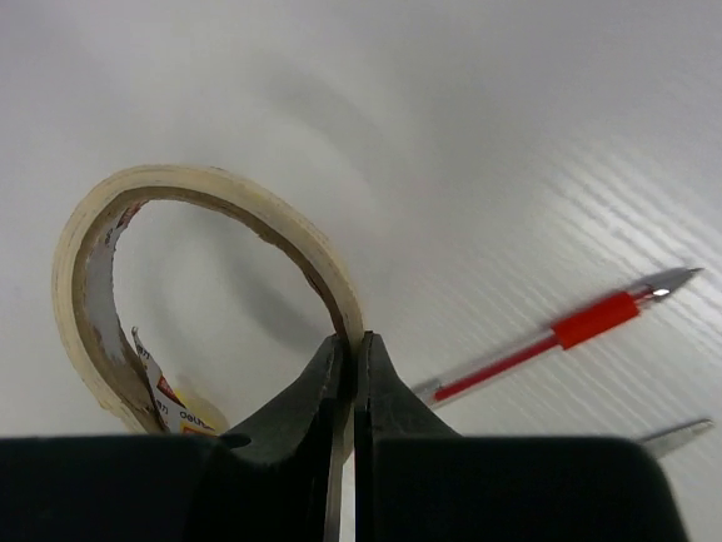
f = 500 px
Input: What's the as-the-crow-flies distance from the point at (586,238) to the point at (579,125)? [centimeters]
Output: 4.0 cm
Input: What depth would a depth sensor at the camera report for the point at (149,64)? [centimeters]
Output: 20.7 cm
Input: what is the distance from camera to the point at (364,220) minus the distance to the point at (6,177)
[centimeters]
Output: -3.1 cm
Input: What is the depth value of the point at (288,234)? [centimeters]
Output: 13.3 cm
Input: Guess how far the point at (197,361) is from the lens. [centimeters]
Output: 21.1 cm
